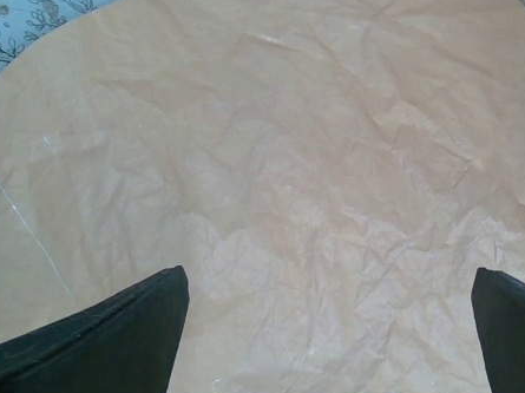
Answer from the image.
Distance from the claw tips to the paper at pixel (308, 126) is estimated at 24.8 centimeters.
